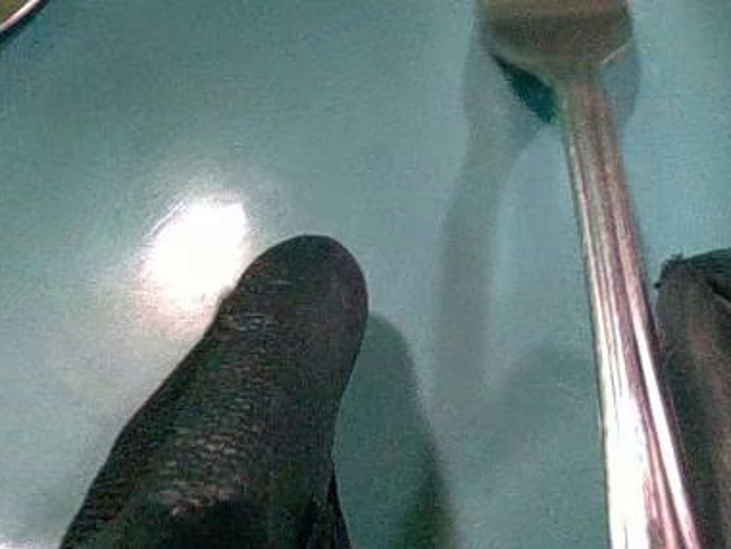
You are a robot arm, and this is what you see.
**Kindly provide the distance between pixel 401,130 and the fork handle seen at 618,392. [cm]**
They're about 5.2 cm apart.

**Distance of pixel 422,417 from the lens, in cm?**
Roughly 10.7 cm.

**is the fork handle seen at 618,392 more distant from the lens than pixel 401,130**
no

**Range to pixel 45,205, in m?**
About 0.124 m from the camera.

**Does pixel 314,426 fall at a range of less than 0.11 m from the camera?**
yes

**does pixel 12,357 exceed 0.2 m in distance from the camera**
no

